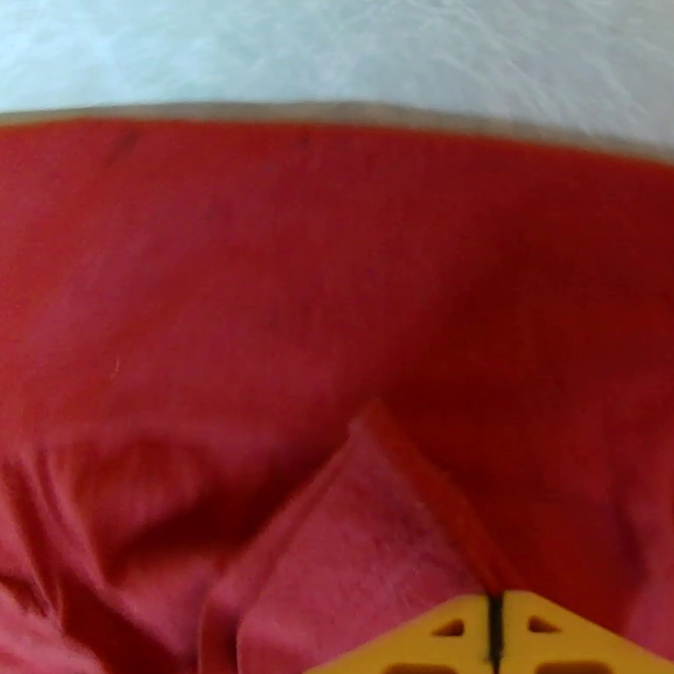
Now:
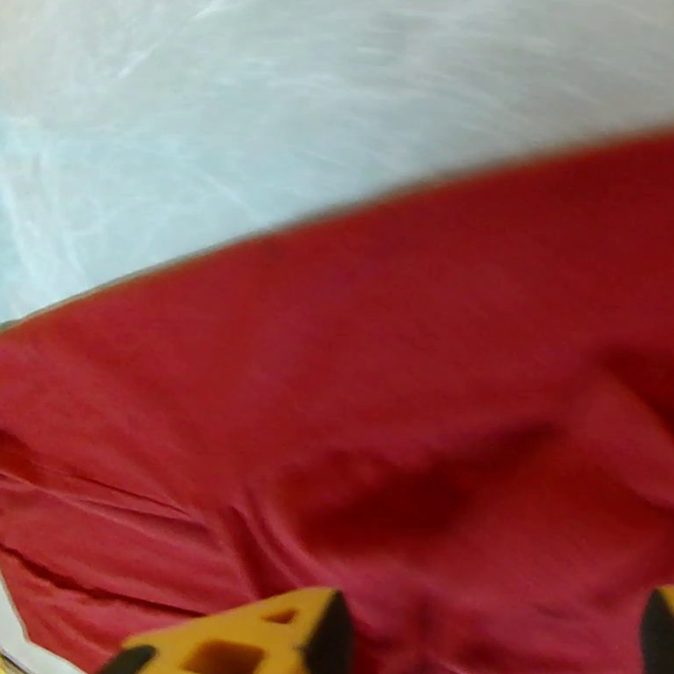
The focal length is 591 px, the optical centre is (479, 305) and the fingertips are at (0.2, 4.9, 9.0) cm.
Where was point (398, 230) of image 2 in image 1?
[306, 166]
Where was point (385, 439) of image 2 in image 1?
[215, 432]
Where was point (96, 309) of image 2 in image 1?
out of view
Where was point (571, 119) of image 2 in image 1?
[584, 102]
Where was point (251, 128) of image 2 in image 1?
out of view
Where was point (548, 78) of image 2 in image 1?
[573, 37]
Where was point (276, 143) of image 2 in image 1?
out of view
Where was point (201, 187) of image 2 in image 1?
[66, 24]
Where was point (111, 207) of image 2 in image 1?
out of view
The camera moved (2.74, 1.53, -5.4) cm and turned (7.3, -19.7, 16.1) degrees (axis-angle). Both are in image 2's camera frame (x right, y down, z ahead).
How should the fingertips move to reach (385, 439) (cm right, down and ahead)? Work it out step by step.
Match in image 1: (215, 432)
Lens distortion: too large to triangulate
Depth by eye ≈ 19.9 cm
Right of the camera ≈ -3.3 cm
Down from the camera ≈ 4.6 cm
From the fingertips = (right, down, depth) - fingertips = (-3.3, 4.6, 19.9) - (0.2, 4.9, 9.0) = (-3.5, -0.3, 10.9) cm
Between the fingers? no
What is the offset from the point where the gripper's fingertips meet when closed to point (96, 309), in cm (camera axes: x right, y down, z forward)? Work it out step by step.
Match in image 1: out of view, so can't triangulate
Depth by eye ≈ 23.9 cm
Right of the camera ≈ -18.8 cm
Down from the camera ≈ 0.2 cm
From the fingertips = (right, down, depth) - fingertips = (-18.8, 0.2, 23.9) - (0.2, 4.9, 9.0) = (-19.0, -4.7, 14.9) cm
Between the fingers? no
